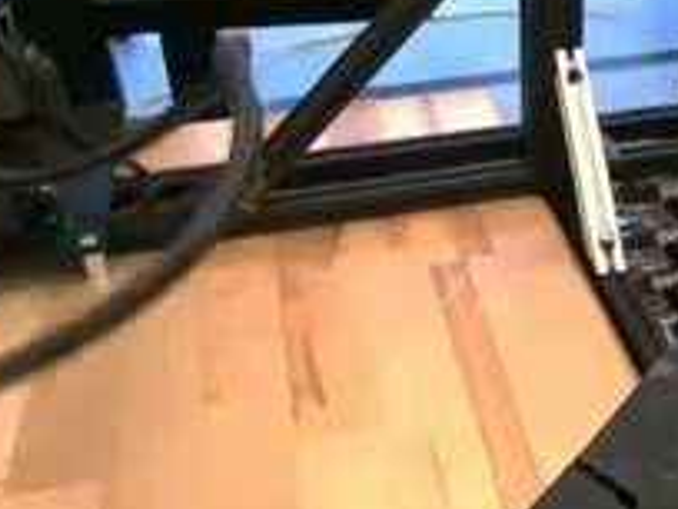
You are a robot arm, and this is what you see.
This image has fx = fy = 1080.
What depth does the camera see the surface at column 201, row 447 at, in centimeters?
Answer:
61.0 centimetres
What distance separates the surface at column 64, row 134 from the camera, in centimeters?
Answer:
78.7 centimetres
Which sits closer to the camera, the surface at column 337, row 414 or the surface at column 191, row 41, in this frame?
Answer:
The surface at column 337, row 414
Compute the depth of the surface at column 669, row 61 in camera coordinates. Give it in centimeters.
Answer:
295.3 centimetres
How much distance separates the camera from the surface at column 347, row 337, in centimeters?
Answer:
67.5 centimetres
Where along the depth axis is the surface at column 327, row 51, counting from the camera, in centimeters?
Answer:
102.3 centimetres
